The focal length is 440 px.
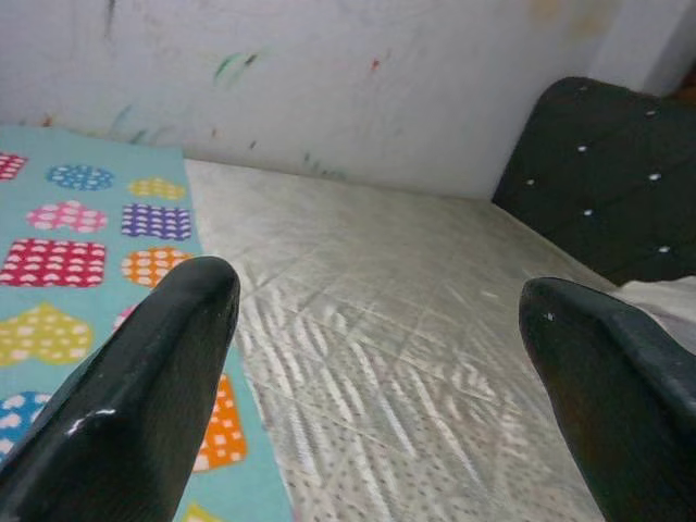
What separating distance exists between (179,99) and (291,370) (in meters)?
0.861

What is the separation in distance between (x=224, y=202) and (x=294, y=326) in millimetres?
448

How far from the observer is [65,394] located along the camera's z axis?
0.196 feet

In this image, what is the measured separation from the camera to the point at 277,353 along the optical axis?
0.651 m

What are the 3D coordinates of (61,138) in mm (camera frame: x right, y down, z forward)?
(-686, -283, 1032)

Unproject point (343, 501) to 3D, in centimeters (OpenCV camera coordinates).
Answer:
(-1.3, 26.3, 48.1)

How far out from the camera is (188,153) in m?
1.233

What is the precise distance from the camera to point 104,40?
1.027 meters

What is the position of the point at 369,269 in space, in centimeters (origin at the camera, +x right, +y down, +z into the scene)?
(3.2, 2.1, 96.9)

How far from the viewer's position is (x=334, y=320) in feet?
2.515

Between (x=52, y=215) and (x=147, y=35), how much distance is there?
0.546 meters

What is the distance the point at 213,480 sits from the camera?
455mm

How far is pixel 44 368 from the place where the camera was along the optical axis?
507mm

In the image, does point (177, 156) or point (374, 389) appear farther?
point (177, 156)

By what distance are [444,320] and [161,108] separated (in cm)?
89.2

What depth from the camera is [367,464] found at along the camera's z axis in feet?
1.745

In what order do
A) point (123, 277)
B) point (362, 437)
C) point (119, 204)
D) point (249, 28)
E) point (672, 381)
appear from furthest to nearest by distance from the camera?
1. point (249, 28)
2. point (119, 204)
3. point (123, 277)
4. point (362, 437)
5. point (672, 381)

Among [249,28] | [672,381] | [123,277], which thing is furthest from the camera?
[249,28]

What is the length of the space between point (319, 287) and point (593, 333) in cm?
77.4

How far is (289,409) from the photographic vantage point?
56.9 centimetres

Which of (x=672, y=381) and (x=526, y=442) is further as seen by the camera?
(x=526, y=442)

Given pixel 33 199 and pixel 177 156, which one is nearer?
pixel 33 199
